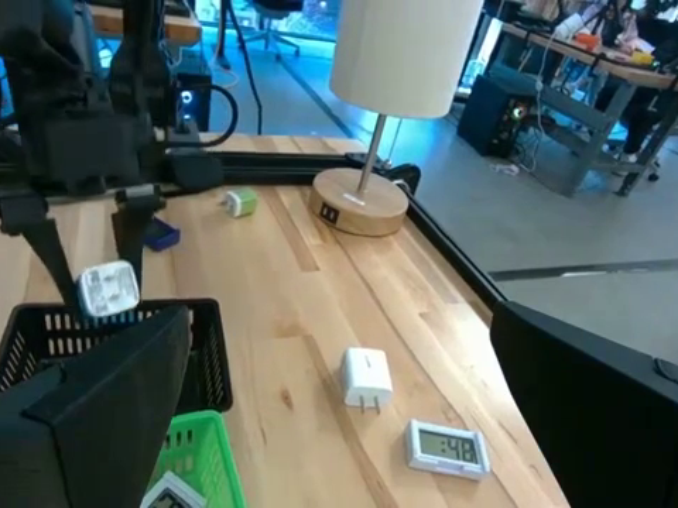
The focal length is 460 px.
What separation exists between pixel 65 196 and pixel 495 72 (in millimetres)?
3852

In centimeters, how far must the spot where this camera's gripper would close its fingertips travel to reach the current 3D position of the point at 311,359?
33.4

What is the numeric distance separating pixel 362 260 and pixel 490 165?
3117 mm

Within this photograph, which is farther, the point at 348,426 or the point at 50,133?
the point at 348,426

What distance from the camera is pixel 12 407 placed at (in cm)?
5.8

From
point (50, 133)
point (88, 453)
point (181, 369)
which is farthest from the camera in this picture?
point (50, 133)

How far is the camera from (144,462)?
0.271 ft

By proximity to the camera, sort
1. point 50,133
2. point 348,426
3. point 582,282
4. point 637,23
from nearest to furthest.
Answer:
point 50,133
point 348,426
point 582,282
point 637,23

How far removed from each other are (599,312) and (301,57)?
3.832 m

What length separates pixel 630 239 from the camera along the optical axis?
9.501 ft

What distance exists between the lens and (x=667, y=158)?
4.410m

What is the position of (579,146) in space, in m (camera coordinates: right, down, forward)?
(1.682, -0.759, 3.328)

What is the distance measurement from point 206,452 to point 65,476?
0.268 m

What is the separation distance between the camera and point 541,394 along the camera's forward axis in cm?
9.3

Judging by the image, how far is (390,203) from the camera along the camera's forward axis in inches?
25.62

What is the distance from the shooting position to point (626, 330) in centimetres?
209.4

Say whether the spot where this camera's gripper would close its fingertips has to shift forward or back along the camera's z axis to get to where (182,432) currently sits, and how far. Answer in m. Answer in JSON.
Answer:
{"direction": "forward", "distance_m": 0.185}

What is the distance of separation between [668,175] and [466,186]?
224.8cm

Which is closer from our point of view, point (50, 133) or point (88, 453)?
point (88, 453)

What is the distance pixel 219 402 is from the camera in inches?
12.62

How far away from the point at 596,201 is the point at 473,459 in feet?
11.166

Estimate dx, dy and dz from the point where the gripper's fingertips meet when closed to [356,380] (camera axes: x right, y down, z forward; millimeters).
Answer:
(11, 88, 280)

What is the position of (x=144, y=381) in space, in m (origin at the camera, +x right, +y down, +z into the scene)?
(-0.035, 0.023, 0.081)

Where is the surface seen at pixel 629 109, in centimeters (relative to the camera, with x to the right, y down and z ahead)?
(194.4, -97.4, 320.0)

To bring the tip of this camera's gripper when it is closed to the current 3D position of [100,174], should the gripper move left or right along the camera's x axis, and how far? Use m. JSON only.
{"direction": "left", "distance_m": 0.140}

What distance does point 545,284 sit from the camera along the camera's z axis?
2.260 m
